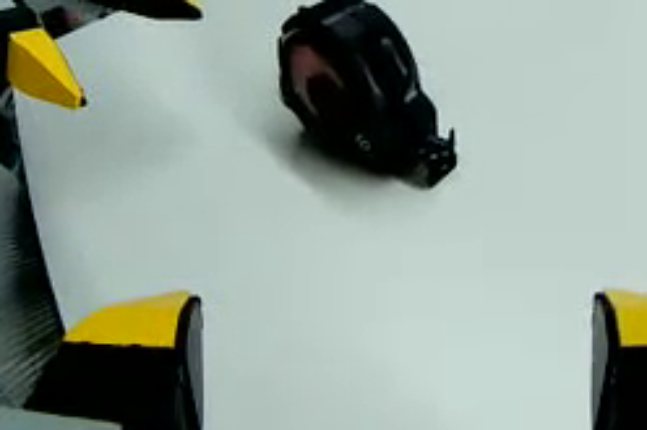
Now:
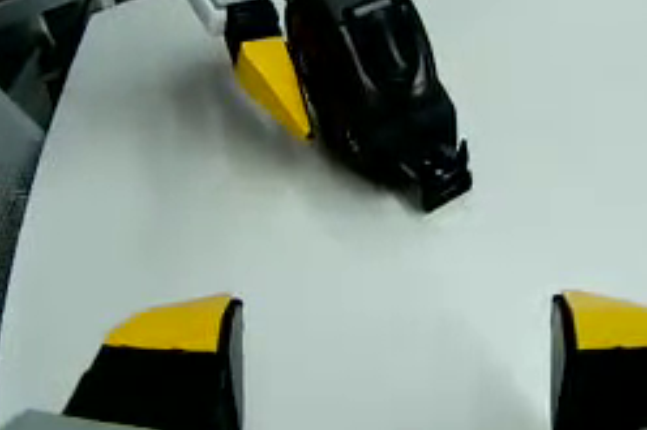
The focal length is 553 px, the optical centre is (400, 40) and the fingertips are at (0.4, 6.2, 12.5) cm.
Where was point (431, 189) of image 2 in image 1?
[432, 168]
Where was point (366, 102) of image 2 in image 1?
[375, 108]
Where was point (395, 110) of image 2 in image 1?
[392, 112]
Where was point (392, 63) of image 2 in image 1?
[398, 75]
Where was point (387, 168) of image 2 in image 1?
[394, 158]
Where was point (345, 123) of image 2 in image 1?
[355, 127]
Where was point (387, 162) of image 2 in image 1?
[393, 154]
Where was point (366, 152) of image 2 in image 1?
[376, 148]
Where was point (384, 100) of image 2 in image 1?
[387, 105]
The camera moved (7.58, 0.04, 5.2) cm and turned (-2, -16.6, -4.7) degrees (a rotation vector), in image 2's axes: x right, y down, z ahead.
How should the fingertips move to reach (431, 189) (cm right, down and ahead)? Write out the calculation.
Match in image 1: (432, 168)
Lens distortion: small
Without the rotation = (432, 168) rotated by (2, 16.6, 4.7) degrees = (588, 164)
Shift in x = 588 - 431 = 157 px
Pixels from centre = 588 - 400 = 188 px
Depth = (focal length * move right - pixels from centre * move ahead) / shift = (553 * 7.58 - 188 * 5.2) / 157 = (4191.74 - 977.6) / 157 = 3214.14 / 157 = 20.5 cm
Right of the camera ~ 1.2 cm
Down from the camera ~ 5.7 cm
From the fingertips = (right, down, depth) - fingertips = (1.2, 5.7, 20.5) - (0.4, 6.2, 12.5) = (0.8, -0.5, 8.0) cm
Between the fingers? no
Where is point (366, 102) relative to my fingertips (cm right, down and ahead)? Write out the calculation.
Match in image 1: (375, 108)
Lens distortion: small
Without the rotation = (375, 108) rotated by (2, 16.6, 4.7) degrees = (533, 94)
Shift in x = 533 - 366 = 167 px
Pixels from centre = 533 - 400 = 133 px
Depth = (focal length * move right - pixels from centre * move ahead) / shift = (553 * 7.58 - 133 * 5.2) / 167 = (4191.74 - 691.6) / 167 = 3500.14 / 167 = 21.0 cm
Right of the camera = (x - centre x) * depth / focal length = (366 - 400) * 21.0 / 553 = -1.3 cm
Down from the camera = (y - centre y) * depth / focal length = (102 - 40) * 21.0 / 553 = 2.4 cm
From the fingertips = (right, down, depth) - fingertips = (-1.3, 2.4, 21.0) - (0.4, 6.2, 12.5) = (-1.7, -3.8, 8.5) cm
Between the fingers? no
